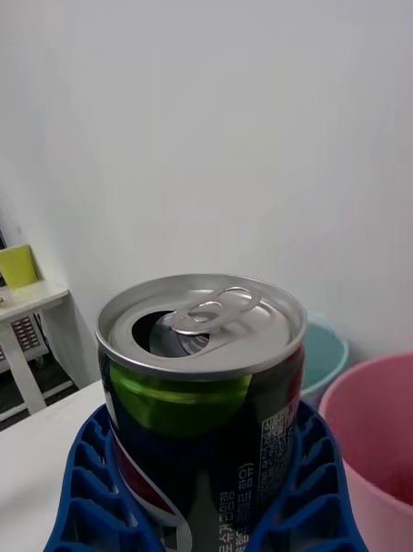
Find the depth of the pink bin at (x=378, y=454). Give it in centimetres. Answer in a sentence.
Answer:
The depth is 31.0 centimeters.
What distance is the light blue bin at (x=326, y=349) from the camera at, in centimetres? Answer in a sentence.
Answer:
That's 38.3 centimeters.
From where the camera is, is point (x=10, y=183) the more distant one compared to point (x=97, y=78)?
Answer:
Yes
Which lies at a shorter distance from the camera: point (x=40, y=147) or point (x=388, y=524)? Answer in a sentence.
Answer:
Point (x=388, y=524) sits closer.
In the actual world, the pink bin at (x=378, y=454) is how far from the light blue bin at (x=326, y=349), in centimetres? Answer in a sentence.
Answer:
It's about 11.0 centimeters.
Depth of point (x=326, y=273) from the viewer, in centimetres? Tell me briefly.
Answer:
Roughly 38.3 centimeters.
Under 20 centimeters from the camera, point (x=197, y=209)?
Answer:
No
Does point (x=244, y=68) lie beyond 70 centimeters of the camera?
Answer:
No
